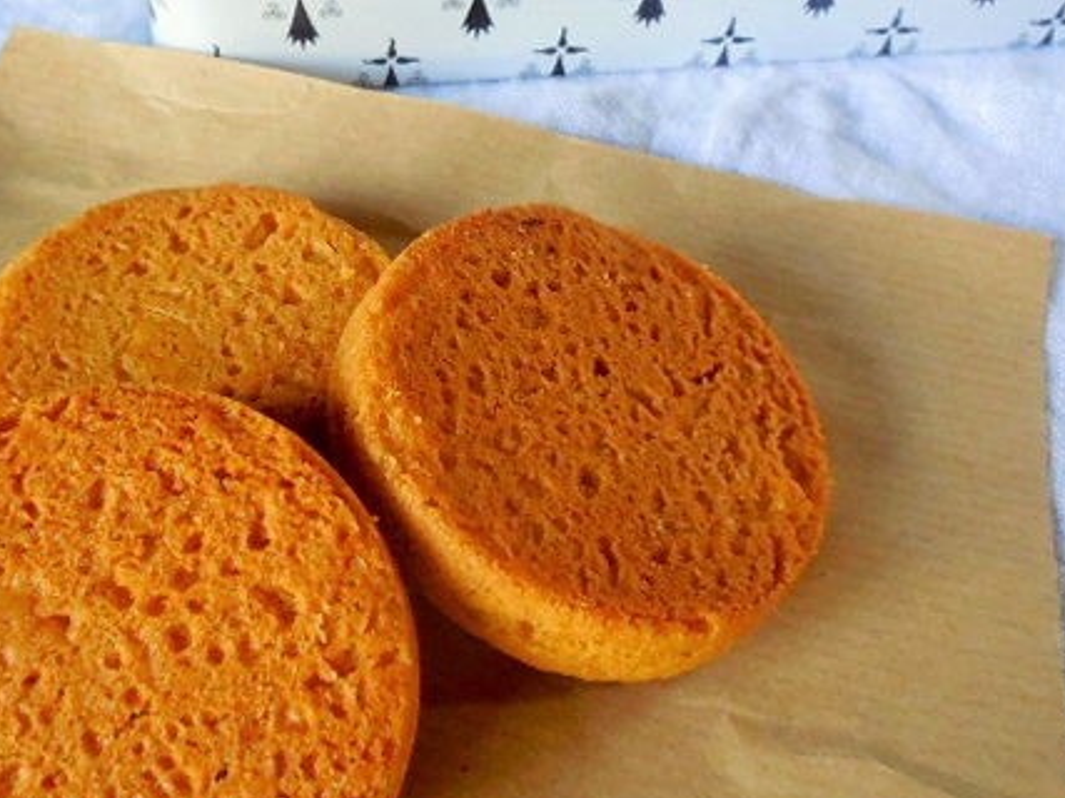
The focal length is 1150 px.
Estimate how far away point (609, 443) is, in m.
0.138
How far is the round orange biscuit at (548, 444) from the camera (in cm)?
14.5
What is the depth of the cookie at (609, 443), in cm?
14.5
